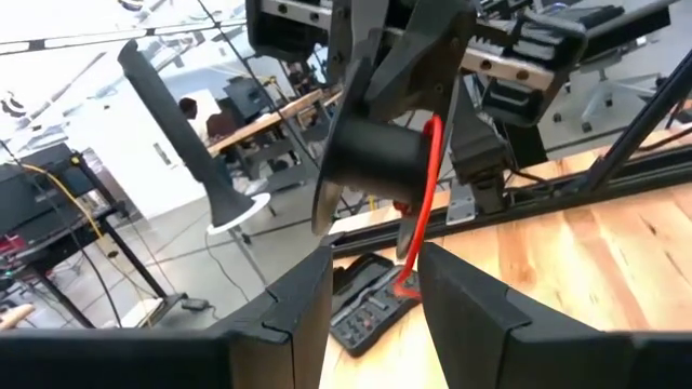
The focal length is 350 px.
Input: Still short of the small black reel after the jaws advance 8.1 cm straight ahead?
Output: no
